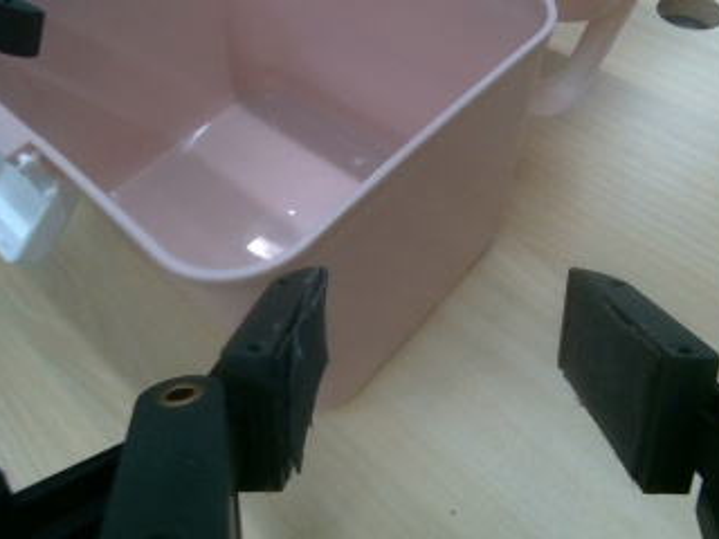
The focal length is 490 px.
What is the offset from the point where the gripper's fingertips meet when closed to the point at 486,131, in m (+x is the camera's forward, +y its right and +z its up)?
(0.054, 0.026, 0.054)

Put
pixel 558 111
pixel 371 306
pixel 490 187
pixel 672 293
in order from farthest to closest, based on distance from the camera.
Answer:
pixel 558 111
pixel 672 293
pixel 490 187
pixel 371 306

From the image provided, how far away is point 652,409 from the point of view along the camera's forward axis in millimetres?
67

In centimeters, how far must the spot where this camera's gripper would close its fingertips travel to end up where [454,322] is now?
13.7

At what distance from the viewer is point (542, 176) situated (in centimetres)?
28.6

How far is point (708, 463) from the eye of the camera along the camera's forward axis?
0.214 ft

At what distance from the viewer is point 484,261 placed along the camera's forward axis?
26.0 cm

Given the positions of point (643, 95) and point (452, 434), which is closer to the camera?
point (452, 434)

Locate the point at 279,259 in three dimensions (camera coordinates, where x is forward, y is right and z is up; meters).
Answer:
(0.096, -0.015, 0.002)

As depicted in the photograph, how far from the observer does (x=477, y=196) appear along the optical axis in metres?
0.196

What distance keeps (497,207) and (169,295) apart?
0.180 meters

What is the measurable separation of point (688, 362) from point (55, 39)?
296 mm

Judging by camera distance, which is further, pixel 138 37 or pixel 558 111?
pixel 558 111

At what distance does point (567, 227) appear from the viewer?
0.869 ft

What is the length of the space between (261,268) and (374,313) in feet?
0.311

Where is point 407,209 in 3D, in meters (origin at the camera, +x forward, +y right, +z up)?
(0.154, 0.016, 0.019)

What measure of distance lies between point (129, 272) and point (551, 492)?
0.806 feet

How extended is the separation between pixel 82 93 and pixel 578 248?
0.279 metres

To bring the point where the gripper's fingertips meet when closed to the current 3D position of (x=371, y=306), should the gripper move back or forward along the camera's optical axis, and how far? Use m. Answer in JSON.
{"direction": "forward", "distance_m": 0.068}

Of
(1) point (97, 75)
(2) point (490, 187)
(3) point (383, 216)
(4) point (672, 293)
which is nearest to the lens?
(3) point (383, 216)

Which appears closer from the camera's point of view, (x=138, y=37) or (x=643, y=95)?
(x=138, y=37)

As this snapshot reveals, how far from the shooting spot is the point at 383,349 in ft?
0.717

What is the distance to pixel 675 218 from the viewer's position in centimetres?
25.9

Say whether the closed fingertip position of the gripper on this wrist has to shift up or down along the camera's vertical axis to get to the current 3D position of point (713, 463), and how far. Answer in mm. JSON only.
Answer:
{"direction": "down", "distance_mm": 21}

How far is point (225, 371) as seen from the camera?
0.071 meters

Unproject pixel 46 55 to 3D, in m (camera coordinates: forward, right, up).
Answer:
(0.250, -0.152, 0.105)

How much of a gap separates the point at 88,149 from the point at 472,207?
0.224 meters
